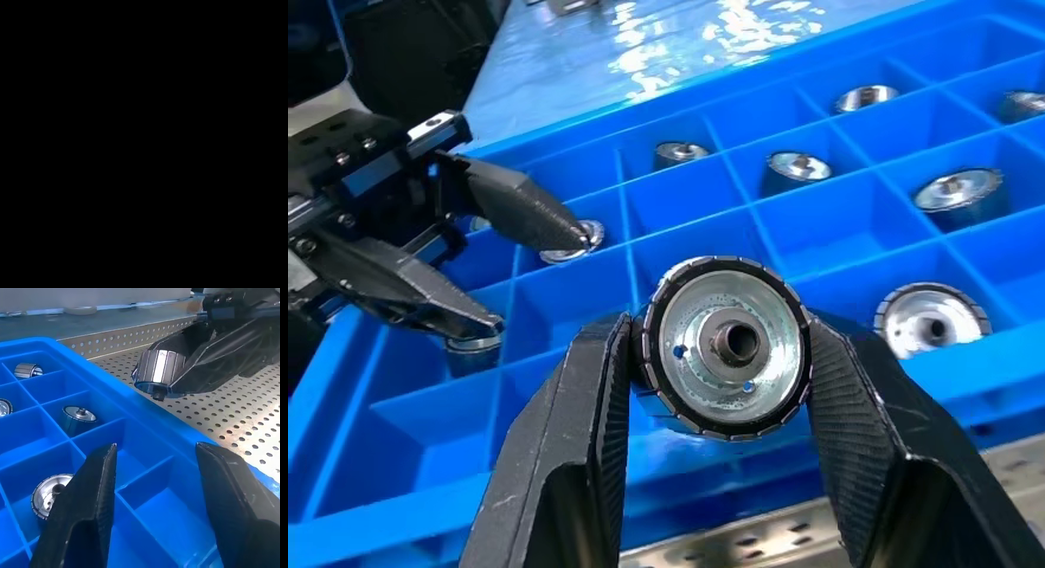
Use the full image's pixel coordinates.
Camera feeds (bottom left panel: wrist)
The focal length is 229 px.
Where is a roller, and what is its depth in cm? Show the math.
Position in the image: (50, 495)
Opposite edges: (35, 513), (58, 475)
Size in pixels = √((58 − 35)² + (513 − 475)²) = 44 px
Actual size ≈ 2.9 cm
Depth = focal length × actual size ÷ size in pixels = 229 × 2.9 ÷ 44 = 15.1 cm
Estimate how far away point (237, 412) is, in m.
0.292
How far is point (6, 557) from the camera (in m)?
0.105
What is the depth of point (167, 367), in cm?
13.3
